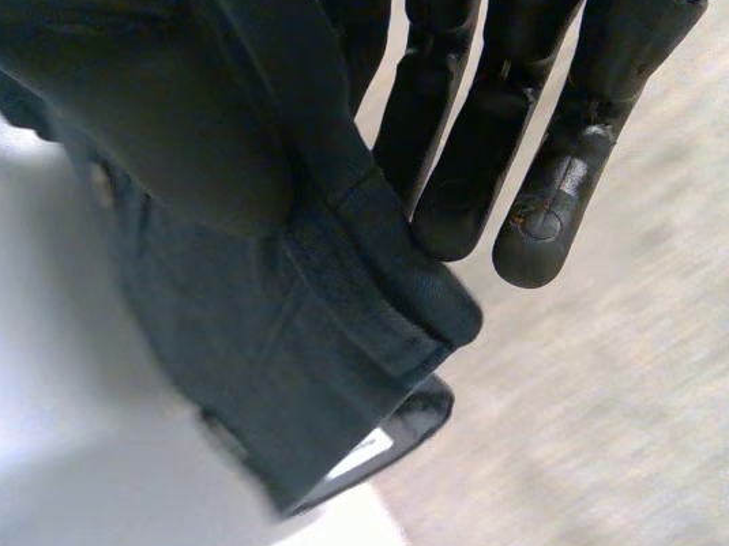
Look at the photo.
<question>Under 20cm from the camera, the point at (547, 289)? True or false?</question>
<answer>False</answer>
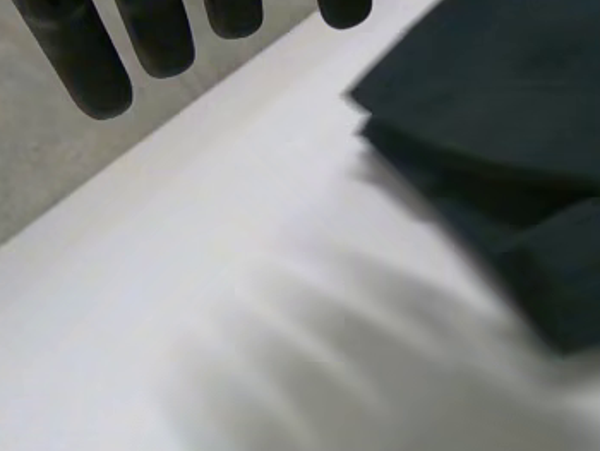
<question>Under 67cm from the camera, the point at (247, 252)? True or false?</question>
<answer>True</answer>
